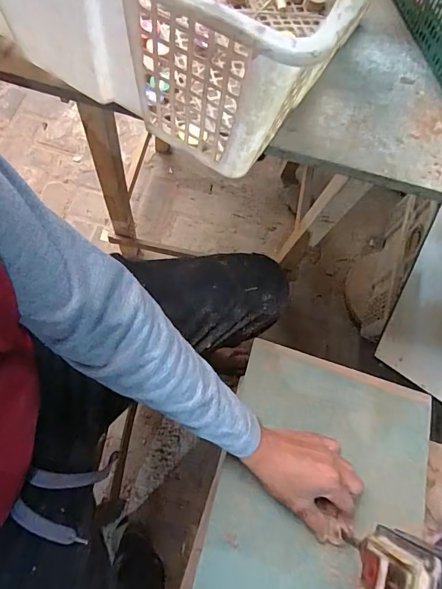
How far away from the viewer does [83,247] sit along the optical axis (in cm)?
32.2

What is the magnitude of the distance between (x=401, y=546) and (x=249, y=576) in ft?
1.008

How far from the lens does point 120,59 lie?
0.310 meters

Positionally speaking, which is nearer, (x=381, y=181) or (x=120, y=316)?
(x=120, y=316)

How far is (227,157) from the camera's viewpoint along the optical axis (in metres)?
0.336

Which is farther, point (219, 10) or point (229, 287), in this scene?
point (229, 287)

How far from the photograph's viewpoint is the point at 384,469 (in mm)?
545

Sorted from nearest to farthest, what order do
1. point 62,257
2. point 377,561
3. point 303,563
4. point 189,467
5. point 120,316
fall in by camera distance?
point 377,561, point 62,257, point 120,316, point 303,563, point 189,467

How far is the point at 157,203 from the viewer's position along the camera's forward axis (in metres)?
1.206

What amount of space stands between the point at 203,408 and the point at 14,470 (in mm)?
190

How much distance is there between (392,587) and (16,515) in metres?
0.345

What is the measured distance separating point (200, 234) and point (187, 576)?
82.8 centimetres

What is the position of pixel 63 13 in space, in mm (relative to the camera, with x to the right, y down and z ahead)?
(-124, -222, 277)

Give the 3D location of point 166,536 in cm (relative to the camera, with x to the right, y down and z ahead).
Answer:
(-13.1, 51.0, 94.8)

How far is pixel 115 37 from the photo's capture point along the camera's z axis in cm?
28.7

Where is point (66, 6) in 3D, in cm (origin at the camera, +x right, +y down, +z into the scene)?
(-11.9, -22.1, 26.8)

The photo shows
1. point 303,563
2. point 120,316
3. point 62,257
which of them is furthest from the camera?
point 303,563

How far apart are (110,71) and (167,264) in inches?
11.31

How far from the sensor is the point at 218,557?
503mm

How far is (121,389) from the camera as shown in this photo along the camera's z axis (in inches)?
15.97

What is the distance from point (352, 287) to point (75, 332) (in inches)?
39.46

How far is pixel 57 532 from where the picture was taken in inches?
17.09

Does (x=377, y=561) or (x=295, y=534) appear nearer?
(x=377, y=561)
